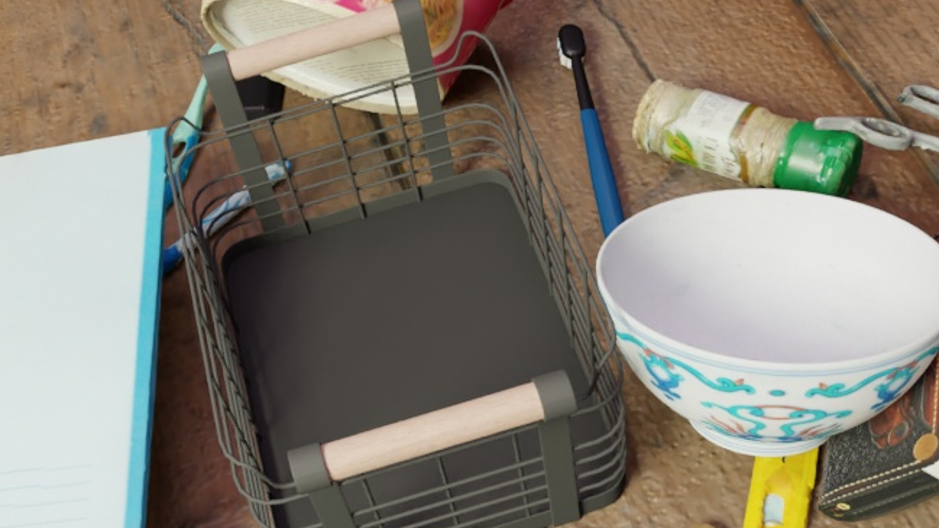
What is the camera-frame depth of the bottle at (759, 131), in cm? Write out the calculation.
Edges: (636, 109), (856, 176)
True size across the line of sight ≈ 11.7 cm
Size in the image = √((856 − 636)² + (176 − 109)²) = 230 px
Focal length ≈ 1330 px
Depth = focal length × true size / size in the image = 1330 × 11.7 / 230 = 67.7 cm
